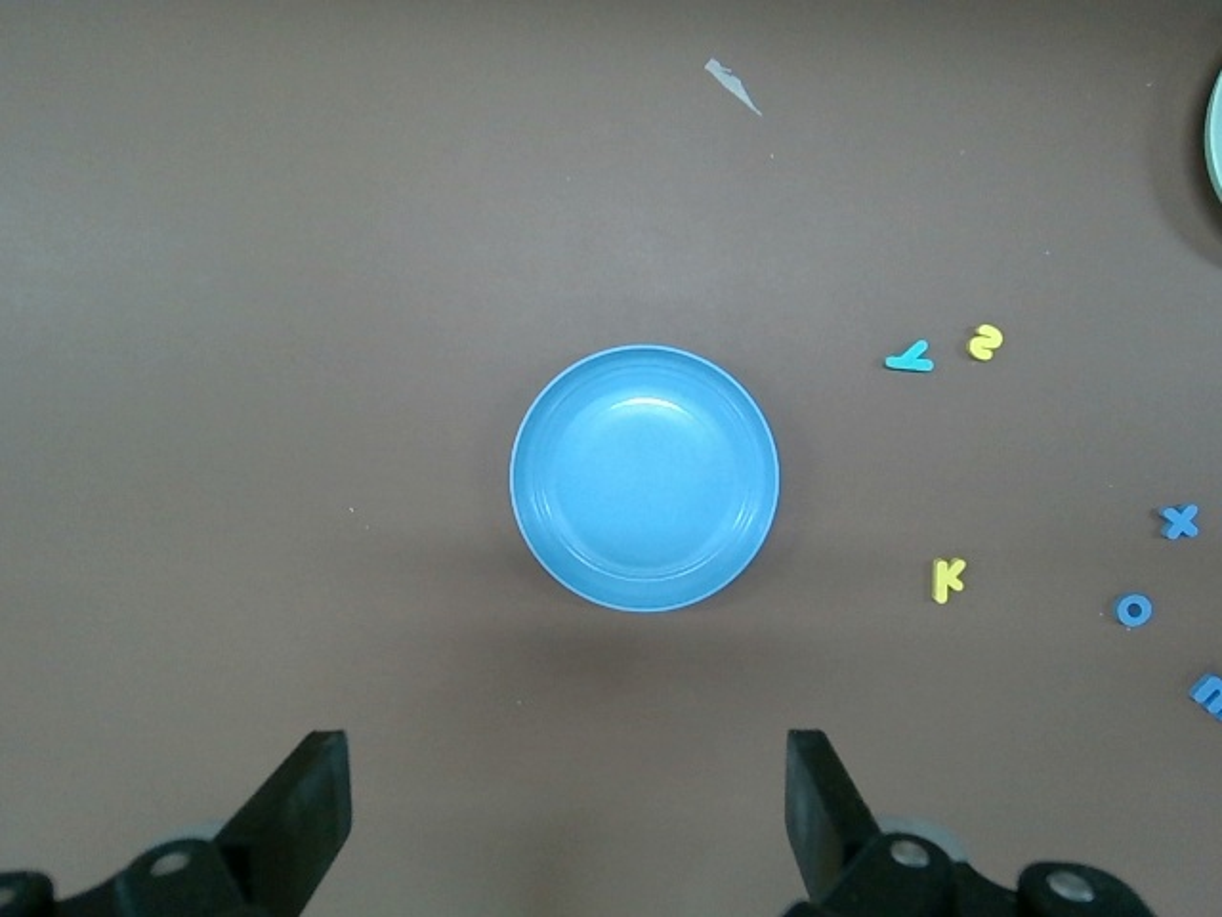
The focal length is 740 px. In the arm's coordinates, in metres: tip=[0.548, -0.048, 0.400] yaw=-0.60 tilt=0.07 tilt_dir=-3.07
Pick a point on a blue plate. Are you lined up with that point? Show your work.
Blue plate: pixel (644, 480)
Where the gripper would land: (634, 478)
Error right in the image ≈ 0.008 m
Error up in the image ≈ -0.002 m
Image right, in the arm's axes = (cos(yaw), sin(yaw)) = (cos(-0.60), sin(-0.60)) = (0.825, -0.565)
Image up, in the arm's axes = (-sin(yaw), cos(yaw)) = (0.565, 0.825)
Move = error right × image right + error up × image up = 0.008 × (0.825, -0.565) + (-0.002) × (0.565, 0.825) = (0.005, -0.006) m
New position = tip + move = (0.548, -0.048) + (0.005, -0.006) = (0.553, -0.054) m
Distance to move = √(0.005² + (-0.006)²) = 0.008 m
Lined up (within 0.02 m)? 0.008 < 0.02, so yes
